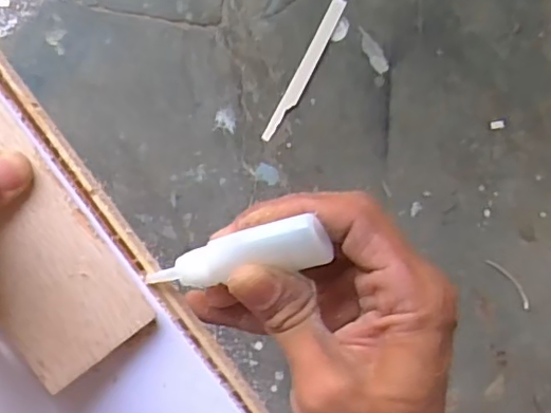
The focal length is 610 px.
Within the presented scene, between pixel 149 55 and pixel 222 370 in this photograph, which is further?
pixel 149 55

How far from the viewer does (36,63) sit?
839mm

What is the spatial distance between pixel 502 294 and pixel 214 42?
60.0 cm

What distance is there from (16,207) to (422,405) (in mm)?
177

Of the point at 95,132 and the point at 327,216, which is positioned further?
the point at 95,132

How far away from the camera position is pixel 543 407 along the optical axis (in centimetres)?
103.1

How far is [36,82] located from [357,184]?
50.4 centimetres

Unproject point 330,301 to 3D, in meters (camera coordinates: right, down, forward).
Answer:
(0.024, 0.043, 0.282)

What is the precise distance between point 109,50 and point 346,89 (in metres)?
0.359

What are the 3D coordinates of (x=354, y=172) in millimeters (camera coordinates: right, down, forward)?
(121, -52, 971)

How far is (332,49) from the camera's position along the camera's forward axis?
95.2cm

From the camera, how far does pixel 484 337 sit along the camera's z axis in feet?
3.337

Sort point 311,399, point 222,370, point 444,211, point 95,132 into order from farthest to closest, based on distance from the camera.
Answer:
point 444,211
point 95,132
point 222,370
point 311,399

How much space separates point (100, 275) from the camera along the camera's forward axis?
25.2 cm

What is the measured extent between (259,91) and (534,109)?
1.482 ft

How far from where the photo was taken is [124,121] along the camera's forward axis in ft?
2.808

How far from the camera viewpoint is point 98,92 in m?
0.852

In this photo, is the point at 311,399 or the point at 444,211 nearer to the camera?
the point at 311,399

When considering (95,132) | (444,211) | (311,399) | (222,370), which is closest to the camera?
(311,399)

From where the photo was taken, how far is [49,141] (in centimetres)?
25.7

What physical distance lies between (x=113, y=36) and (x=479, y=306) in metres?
0.704

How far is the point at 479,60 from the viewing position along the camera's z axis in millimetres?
1042

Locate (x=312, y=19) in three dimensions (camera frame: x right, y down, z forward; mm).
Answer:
(54, -282, 941)
